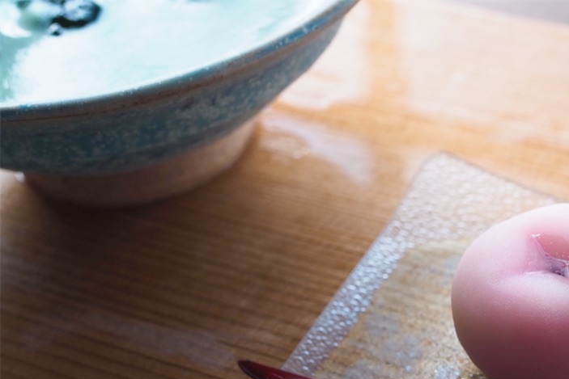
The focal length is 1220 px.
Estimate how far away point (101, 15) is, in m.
0.306
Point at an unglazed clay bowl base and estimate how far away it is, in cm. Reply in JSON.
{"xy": [148, 175], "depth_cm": 34.1}
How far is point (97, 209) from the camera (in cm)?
34.8
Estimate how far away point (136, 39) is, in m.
0.297
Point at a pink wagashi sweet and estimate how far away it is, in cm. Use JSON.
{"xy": [558, 301], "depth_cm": 25.7}
